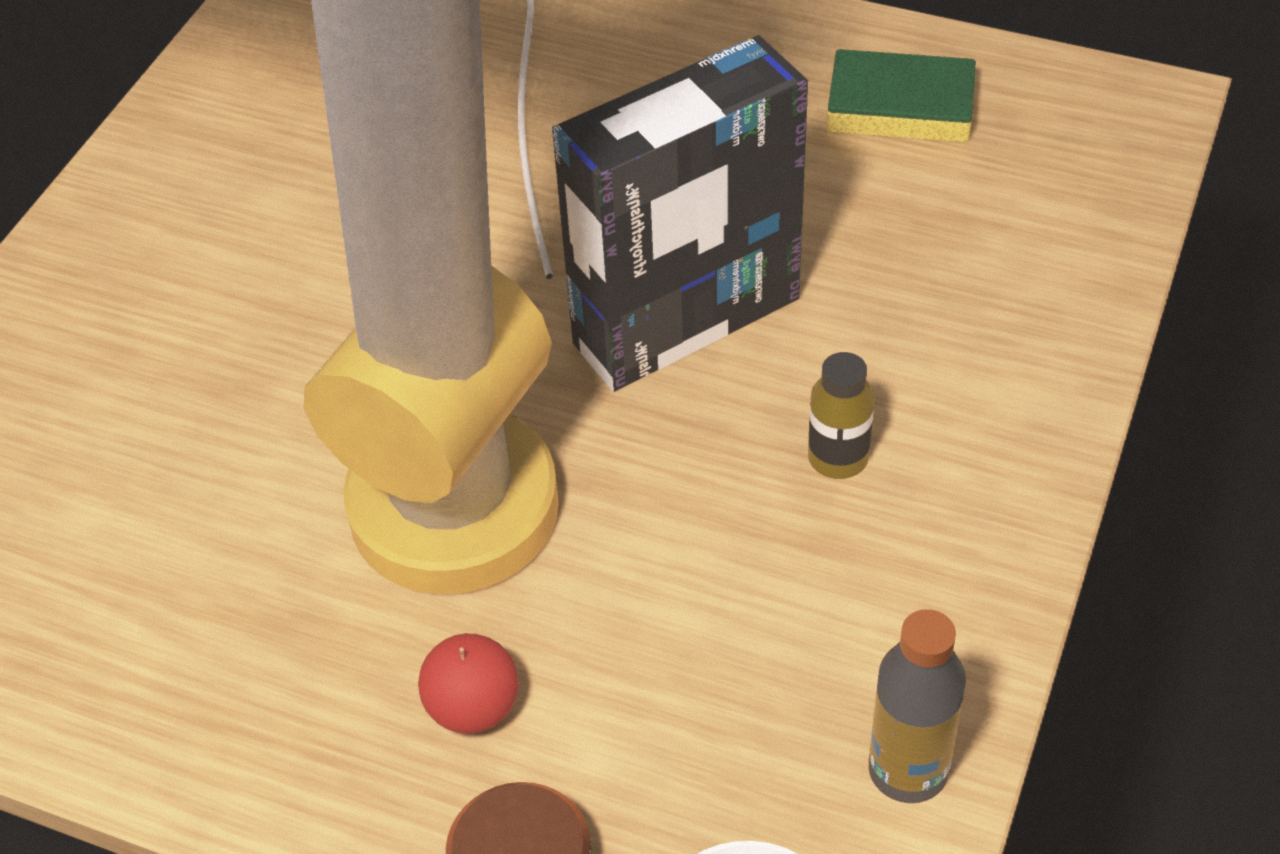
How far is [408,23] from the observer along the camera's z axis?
35.69 inches

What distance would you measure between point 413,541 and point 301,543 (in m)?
0.094

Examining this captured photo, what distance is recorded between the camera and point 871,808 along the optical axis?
1.141 metres

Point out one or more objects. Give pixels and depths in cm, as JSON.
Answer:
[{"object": "bottle", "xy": [841, 417], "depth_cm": 125.2}, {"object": "sponge", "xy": [901, 95], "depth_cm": 151.3}]

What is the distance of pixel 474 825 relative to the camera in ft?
3.624

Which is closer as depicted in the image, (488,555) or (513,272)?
(488,555)

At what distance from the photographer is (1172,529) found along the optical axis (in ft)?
6.775

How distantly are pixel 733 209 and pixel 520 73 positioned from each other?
362mm

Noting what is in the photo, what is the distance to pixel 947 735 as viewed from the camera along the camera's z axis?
109.0cm

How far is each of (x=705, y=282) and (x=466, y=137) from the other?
372 millimetres

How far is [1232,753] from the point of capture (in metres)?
1.887

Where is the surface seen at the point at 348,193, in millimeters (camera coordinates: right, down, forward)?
(-158, -127, 1018)

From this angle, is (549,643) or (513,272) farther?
(513,272)

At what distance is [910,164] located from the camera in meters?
1.501

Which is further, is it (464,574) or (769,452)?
(769,452)

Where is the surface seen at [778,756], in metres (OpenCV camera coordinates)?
(0.086, 0.204, 1.166)

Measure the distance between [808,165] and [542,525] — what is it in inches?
16.63

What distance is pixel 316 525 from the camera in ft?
4.243
